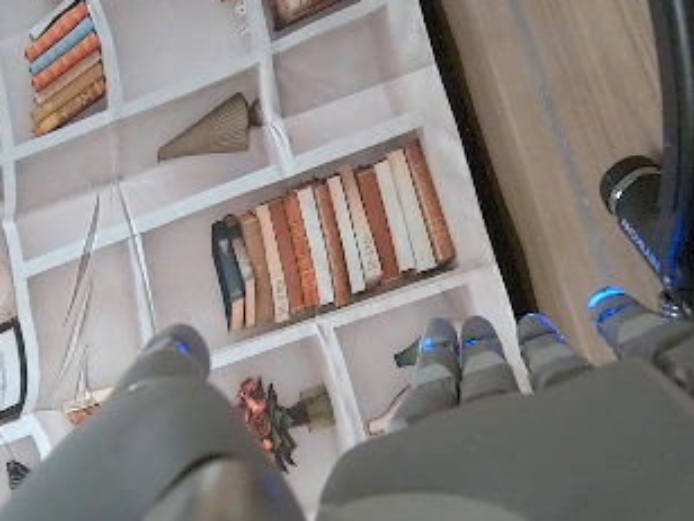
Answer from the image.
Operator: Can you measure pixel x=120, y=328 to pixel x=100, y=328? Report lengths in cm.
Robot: approx. 2.6 cm
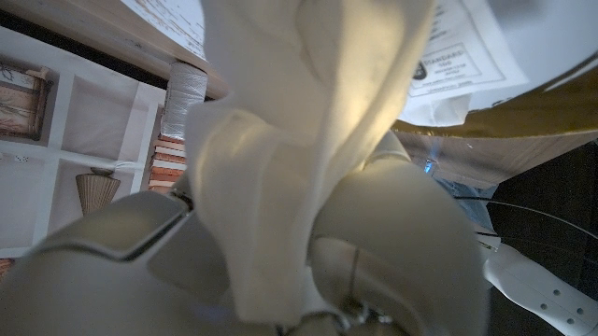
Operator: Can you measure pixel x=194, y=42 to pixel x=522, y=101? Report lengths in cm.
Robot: approx. 22.3 cm
